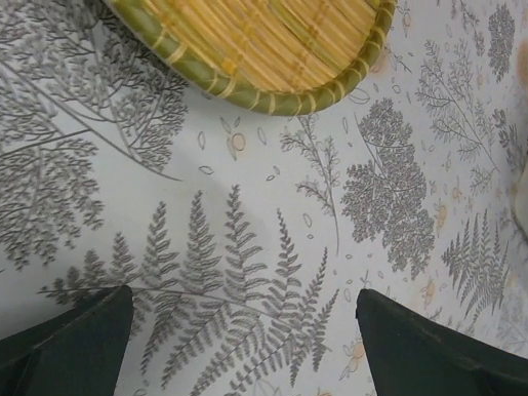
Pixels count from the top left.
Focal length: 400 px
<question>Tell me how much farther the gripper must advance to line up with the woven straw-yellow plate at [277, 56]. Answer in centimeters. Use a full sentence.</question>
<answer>In the gripper's forward direction, the gap from the tips to the woven straw-yellow plate at [277, 56] measures 8.7 cm.</answer>
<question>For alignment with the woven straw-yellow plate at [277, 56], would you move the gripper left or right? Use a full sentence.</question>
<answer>The woven straw-yellow plate at [277, 56] is positioned to the gripper's right.</answer>
